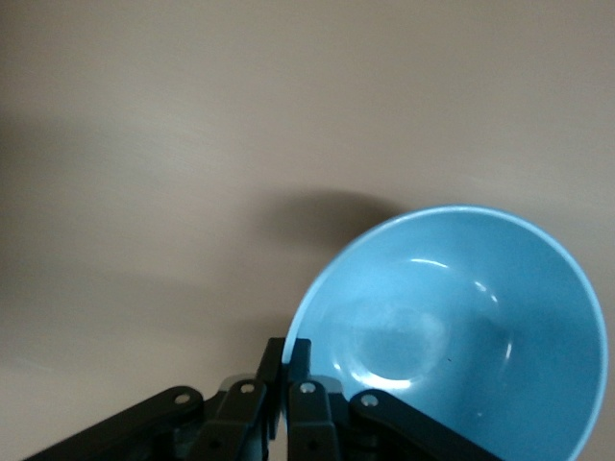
Between the surface at (273, 52) and the blue bowl seen at (461, 327), what's the distance? No need to be exact.
16 cm.

Estimate the true distance between the surface at (513, 196) and the surface at (102, 347). No need to be exact.
24 cm.

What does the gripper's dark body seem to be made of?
Black plastic or metal

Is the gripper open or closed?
The gripper looks nearly closed, with its fingertips close together at the rim of the object.

Depth to the surface at (513, 196), please. No need to be exact.
20 cm.

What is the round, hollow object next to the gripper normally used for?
It is normally used for holding or serving food.

Estimate the distance between the camera and the blue bowl seen at (461, 327). No need to be exact.
18 cm.

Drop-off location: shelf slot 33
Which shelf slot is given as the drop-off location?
The drop-off location is shelf slot 33.

